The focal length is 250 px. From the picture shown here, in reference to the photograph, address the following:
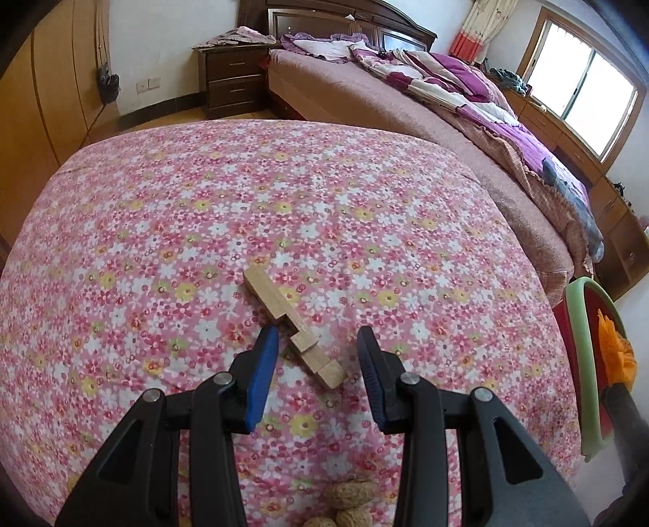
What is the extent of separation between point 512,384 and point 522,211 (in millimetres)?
589

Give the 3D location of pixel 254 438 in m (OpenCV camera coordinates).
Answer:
(-0.031, 0.078, 0.092)

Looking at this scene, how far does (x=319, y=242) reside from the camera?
0.527 ft

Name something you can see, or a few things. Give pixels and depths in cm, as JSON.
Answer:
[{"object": "large bed", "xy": [406, 122], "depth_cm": 67.6}, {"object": "nightstand", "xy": [231, 81], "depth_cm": 116.1}, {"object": "notched wooden stick", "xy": [290, 324], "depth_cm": 12.3}, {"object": "pink flowered bedspread", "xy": [203, 227], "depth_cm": 15.2}]

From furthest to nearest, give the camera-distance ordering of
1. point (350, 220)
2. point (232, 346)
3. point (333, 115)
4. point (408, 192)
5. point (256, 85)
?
1. point (256, 85)
2. point (333, 115)
3. point (408, 192)
4. point (350, 220)
5. point (232, 346)

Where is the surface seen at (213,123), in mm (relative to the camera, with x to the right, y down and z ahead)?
(-123, -165, 231)

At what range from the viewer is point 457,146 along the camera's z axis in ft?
2.038

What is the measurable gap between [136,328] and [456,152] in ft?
2.608

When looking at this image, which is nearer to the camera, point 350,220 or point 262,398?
point 262,398

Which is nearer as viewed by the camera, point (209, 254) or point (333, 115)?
point (209, 254)

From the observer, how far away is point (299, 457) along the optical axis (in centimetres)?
9.0

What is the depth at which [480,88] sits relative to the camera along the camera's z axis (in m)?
0.995

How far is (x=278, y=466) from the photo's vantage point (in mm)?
86

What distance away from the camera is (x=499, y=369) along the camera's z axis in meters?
0.128

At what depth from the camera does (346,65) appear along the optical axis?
3.496 feet

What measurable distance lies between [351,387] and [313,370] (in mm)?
22

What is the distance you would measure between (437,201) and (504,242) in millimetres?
87

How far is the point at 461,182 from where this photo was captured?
0.830ft
